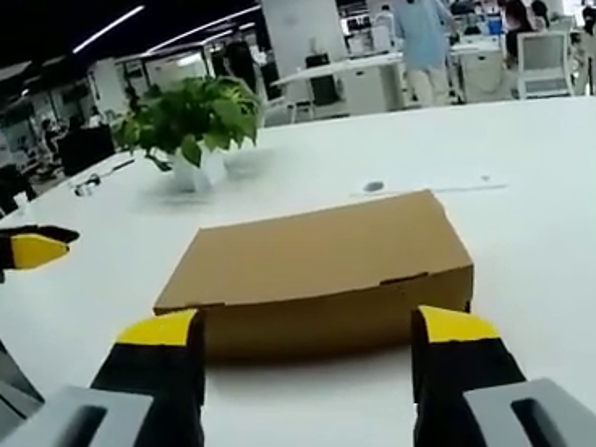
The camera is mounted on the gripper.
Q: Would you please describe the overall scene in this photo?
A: The photo shows a bright, open office seen from above a white tabletop, with black and yellow gripper fingers near the bottom edge. Several things sit on the tabletop, and people and office furniture can be seen in the background.
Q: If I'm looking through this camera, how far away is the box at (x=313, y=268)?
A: 31.3 cm
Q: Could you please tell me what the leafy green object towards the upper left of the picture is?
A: It is a potted plant with green leaves in a white pot.
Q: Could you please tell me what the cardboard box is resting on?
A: The cardboard box is resting on a white table.
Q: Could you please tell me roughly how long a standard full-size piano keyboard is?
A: About 1.2 metres (4 feet).
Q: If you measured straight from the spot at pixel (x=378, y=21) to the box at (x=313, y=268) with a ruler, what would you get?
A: 561.7 cm
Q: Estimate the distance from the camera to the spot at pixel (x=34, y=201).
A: 133.3 cm
